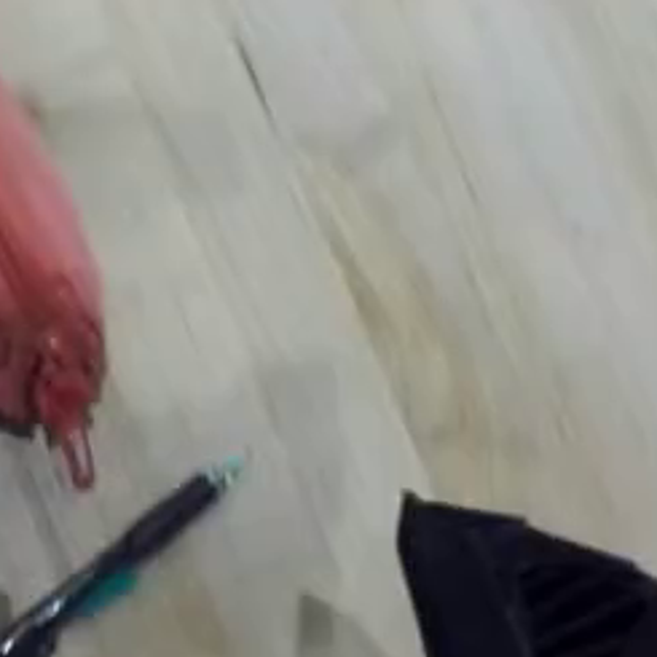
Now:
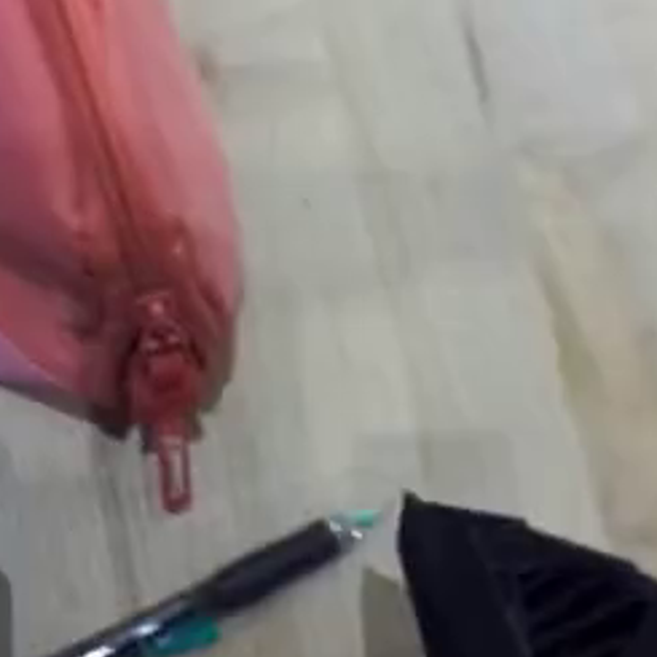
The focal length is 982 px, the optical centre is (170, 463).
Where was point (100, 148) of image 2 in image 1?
out of view
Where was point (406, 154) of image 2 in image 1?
[210, 161]
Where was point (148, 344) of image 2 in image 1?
[48, 367]
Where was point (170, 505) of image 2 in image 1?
[79, 485]
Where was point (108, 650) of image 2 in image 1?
[55, 610]
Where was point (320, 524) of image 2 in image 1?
[200, 477]
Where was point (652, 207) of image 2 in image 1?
[406, 175]
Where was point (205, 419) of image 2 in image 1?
[94, 410]
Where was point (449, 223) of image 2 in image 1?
[254, 213]
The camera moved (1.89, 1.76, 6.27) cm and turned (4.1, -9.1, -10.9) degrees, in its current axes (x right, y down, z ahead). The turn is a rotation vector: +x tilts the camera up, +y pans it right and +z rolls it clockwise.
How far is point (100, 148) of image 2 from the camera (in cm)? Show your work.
In image 1: out of view, so can't triangulate
Estimated depth ≈ 20.5 cm
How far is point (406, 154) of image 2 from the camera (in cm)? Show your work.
In image 1: (210, 161)
Lens distortion: small
Without the rotation = (210, 161) rotated by (-4.1, 9.1, 10.9) degrees = (416, 258)
Disparity in y = 258 − 154 = 104 px
Pixels from centre = 258 − 463 = -205 px
Depth = (focal length × move down − pixels from centre × move ahead) / disparity = (982 × 1.76 − (-205) × 6.27) / 104 = (1728.32 − (-1285.35)) / 104 = 3013.67 / 104 = 29.0 cm
